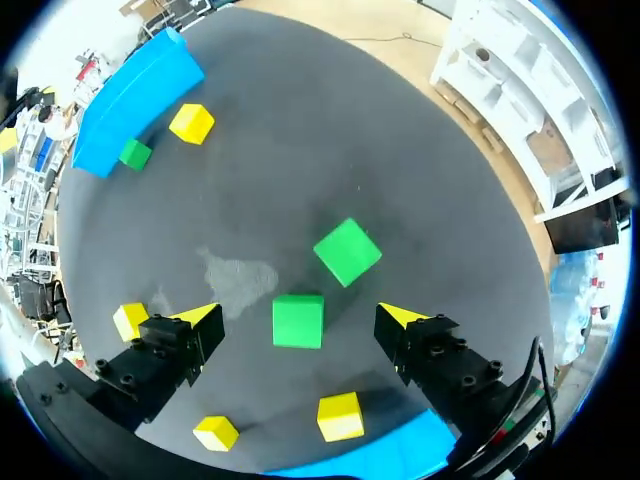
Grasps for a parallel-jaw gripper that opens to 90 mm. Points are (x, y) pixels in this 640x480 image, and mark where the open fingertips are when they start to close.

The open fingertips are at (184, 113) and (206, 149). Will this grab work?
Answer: Yes

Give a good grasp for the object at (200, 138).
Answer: [[177, 160], [216, 98]]

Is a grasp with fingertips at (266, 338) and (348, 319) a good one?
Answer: Yes

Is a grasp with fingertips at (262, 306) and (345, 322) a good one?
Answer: Yes

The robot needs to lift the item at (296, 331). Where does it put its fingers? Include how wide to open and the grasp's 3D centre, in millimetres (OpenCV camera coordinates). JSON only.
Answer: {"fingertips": [[267, 314], [341, 316]], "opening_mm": 51, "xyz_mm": [-3, 56, 136]}

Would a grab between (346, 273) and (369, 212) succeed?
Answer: No

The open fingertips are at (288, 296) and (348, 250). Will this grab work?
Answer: No

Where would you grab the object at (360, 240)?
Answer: [[317, 278], [375, 228]]

